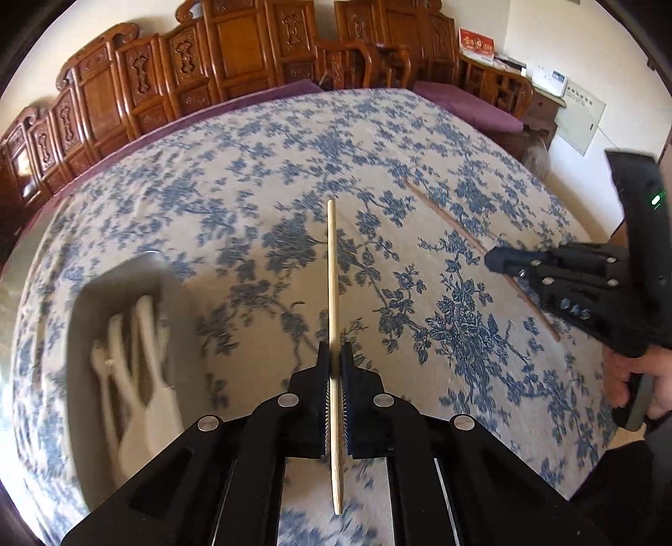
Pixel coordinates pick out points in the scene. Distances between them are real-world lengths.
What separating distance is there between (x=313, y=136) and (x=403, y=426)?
1.316 ft

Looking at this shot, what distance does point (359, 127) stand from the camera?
0.371m

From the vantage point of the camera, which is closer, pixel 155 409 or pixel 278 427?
pixel 278 427

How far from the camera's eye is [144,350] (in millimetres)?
170

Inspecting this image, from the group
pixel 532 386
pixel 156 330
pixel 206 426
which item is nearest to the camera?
pixel 206 426

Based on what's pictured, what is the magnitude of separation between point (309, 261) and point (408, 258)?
8.8 centimetres

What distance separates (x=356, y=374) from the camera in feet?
0.298

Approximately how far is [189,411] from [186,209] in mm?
244

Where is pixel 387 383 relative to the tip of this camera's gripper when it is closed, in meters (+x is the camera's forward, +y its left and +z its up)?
(0.037, -0.036, -0.033)

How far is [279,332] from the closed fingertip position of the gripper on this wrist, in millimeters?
72

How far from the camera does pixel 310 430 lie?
6.7cm

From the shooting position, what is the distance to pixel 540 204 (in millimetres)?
278

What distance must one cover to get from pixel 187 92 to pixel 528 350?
135.4 centimetres

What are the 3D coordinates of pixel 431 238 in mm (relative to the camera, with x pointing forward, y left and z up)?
(236, -93, 46)

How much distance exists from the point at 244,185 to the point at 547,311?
12.83 inches

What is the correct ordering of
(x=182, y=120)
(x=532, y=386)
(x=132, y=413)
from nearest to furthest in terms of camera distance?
1. (x=132, y=413)
2. (x=532, y=386)
3. (x=182, y=120)

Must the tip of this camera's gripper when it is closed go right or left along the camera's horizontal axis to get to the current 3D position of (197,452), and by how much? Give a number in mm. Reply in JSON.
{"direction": "left", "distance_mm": 35}

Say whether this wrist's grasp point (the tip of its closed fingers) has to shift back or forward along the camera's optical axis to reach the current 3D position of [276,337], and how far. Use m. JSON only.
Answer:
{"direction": "forward", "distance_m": 0.056}

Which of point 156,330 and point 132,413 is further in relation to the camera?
point 156,330

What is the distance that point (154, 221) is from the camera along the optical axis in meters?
0.258

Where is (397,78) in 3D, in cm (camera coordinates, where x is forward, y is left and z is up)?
(64.7, -20.8, 70.0)

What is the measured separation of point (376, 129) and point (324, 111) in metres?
0.131

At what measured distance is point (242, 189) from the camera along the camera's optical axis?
281 millimetres

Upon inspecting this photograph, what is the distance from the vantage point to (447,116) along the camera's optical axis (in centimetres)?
43.2

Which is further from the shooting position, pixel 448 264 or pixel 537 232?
pixel 537 232

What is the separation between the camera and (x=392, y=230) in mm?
242

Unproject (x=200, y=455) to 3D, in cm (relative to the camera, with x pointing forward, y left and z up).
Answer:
(4.9, 3.4, -4.3)
